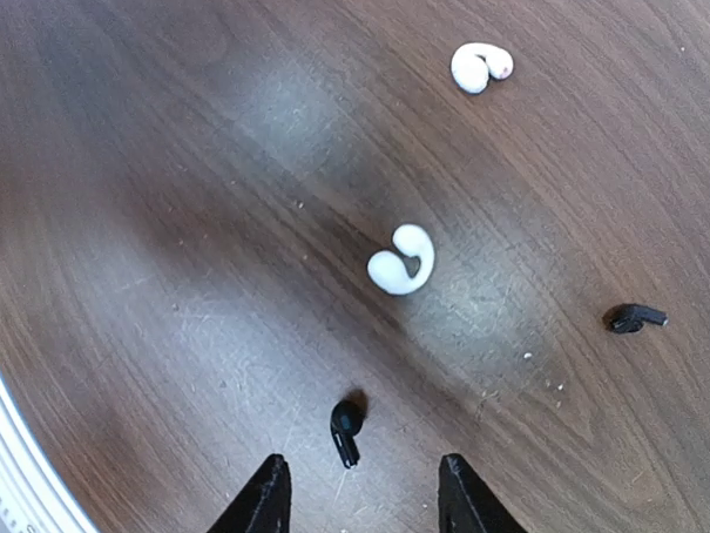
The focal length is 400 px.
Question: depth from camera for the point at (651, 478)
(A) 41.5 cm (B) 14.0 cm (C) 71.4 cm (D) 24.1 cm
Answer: (B) 14.0 cm

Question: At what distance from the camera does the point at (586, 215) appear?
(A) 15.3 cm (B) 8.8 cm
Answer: (A) 15.3 cm

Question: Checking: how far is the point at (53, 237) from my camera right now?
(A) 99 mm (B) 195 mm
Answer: (B) 195 mm

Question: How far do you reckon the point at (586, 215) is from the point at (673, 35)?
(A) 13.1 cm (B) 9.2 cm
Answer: (A) 13.1 cm

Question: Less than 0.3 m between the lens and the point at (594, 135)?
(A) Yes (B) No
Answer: (A) Yes

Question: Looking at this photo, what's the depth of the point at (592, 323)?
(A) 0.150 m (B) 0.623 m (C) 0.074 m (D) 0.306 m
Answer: (A) 0.150 m

